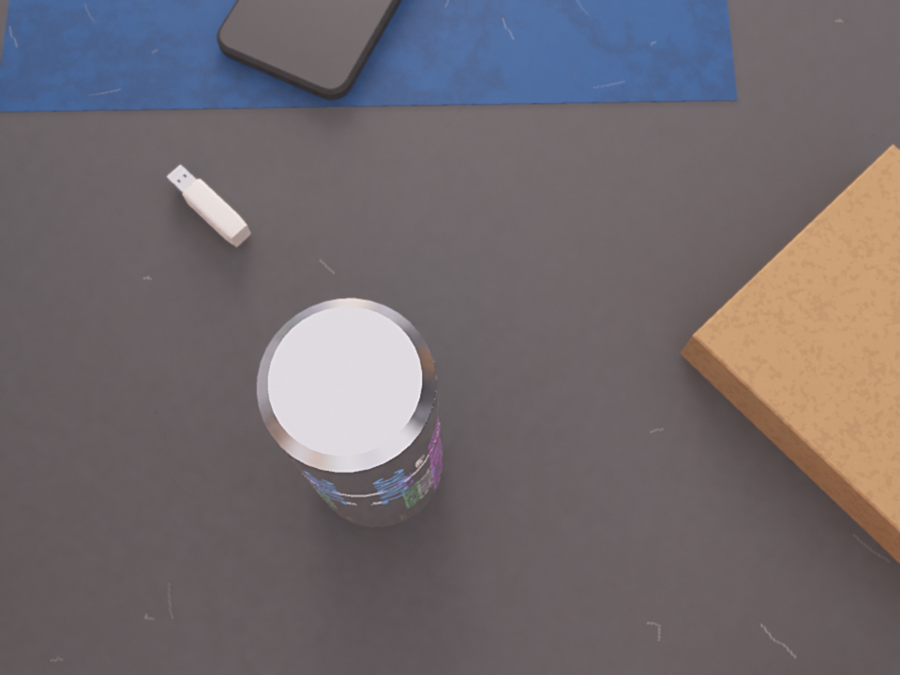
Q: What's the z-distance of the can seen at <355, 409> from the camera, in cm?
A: 30.5
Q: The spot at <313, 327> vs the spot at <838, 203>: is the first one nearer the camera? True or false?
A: True.
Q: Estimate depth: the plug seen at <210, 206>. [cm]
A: 45.8
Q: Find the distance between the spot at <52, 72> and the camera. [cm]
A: 49.2
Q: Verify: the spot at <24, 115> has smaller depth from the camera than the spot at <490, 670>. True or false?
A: False.
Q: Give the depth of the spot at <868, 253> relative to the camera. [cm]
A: 43.2
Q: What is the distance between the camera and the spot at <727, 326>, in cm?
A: 42.4
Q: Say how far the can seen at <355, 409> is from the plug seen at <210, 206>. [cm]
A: 18.8
